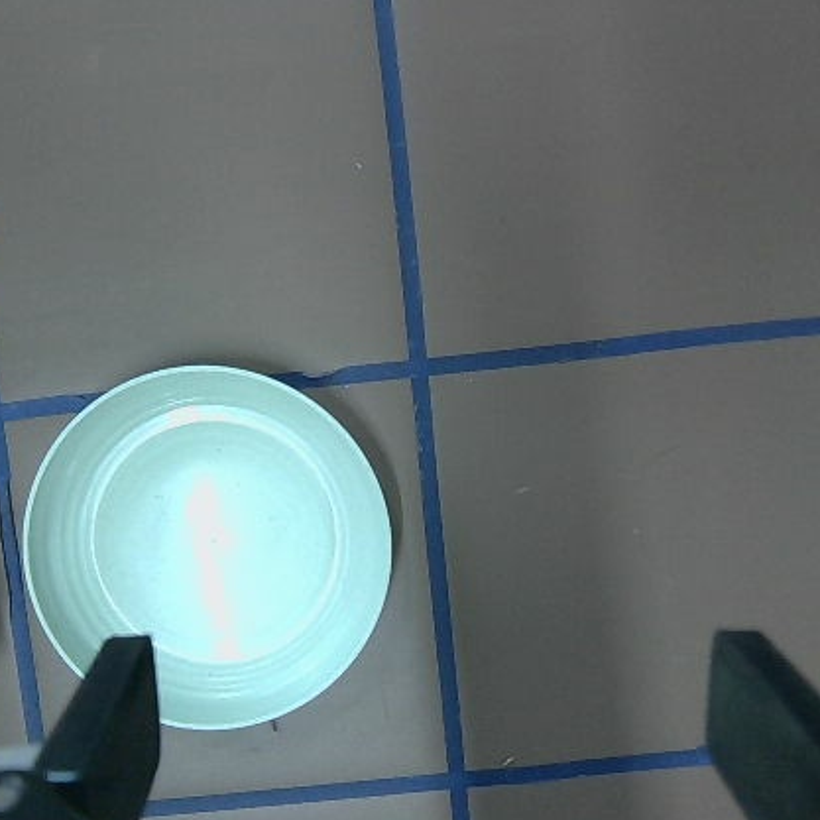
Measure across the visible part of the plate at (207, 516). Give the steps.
Real size ≈ 19.8 cm
Opposite edges: (47, 452), (368, 635)
Apparent size = √((368 − 47)² + (635 − 452)²) = 369 px
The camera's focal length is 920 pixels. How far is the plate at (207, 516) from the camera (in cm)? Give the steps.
Depth = focal length × real size ÷ apparent size = 920 × 19.8 ÷ 369 = 49.4 cm
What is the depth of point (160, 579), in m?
0.51
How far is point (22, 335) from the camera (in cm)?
50.6
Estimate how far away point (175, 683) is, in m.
0.51
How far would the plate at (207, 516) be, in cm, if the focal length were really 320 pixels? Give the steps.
Depth = focal length × real size ÷ apparent size = 320 × 19.8 ÷ 369 = 17.2 cm
